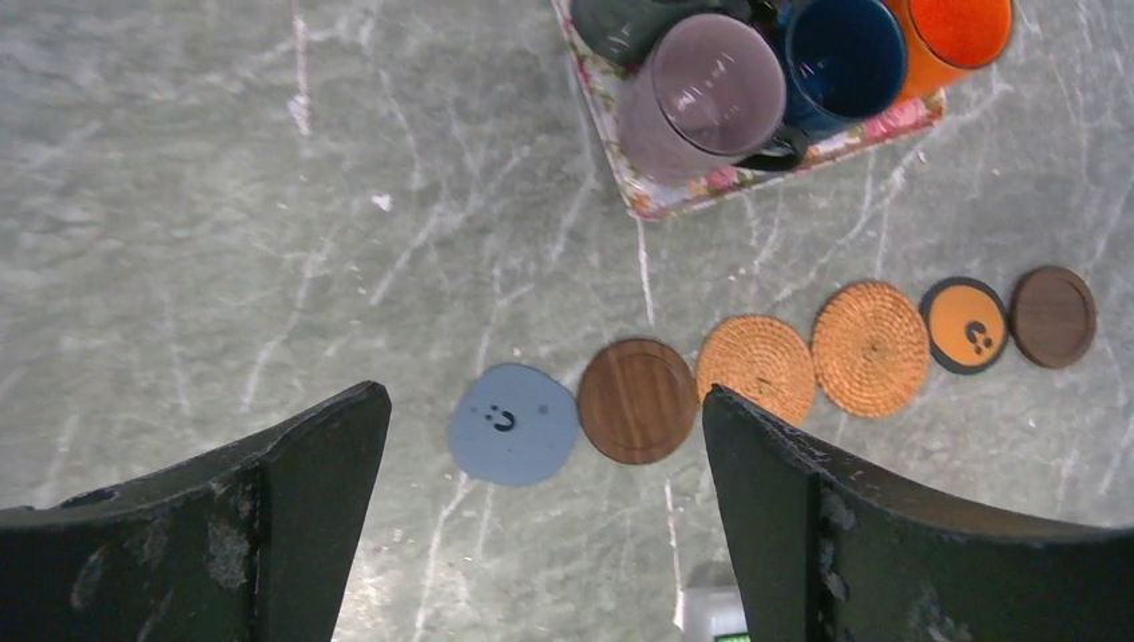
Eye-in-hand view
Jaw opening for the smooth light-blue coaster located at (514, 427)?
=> 8.5 cm
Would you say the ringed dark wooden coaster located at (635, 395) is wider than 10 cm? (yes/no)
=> no
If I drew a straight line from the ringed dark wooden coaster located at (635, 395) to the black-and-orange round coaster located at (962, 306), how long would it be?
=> 30.0 cm
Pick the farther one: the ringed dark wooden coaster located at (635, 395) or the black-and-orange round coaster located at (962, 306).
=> the black-and-orange round coaster
